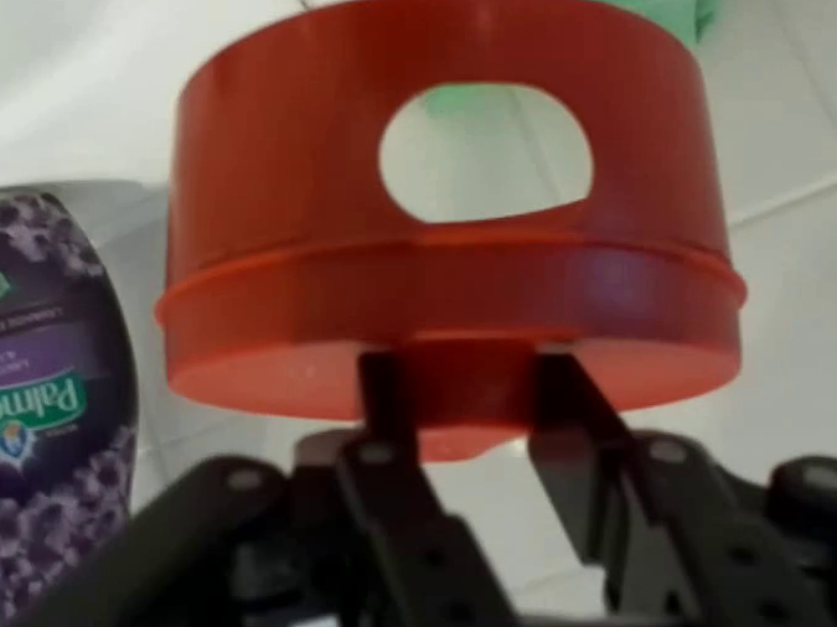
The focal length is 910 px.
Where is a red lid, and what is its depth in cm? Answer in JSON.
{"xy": [314, 279], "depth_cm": 14.0}
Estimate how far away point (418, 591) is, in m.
0.091
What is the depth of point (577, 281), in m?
0.136
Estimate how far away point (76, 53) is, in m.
0.316
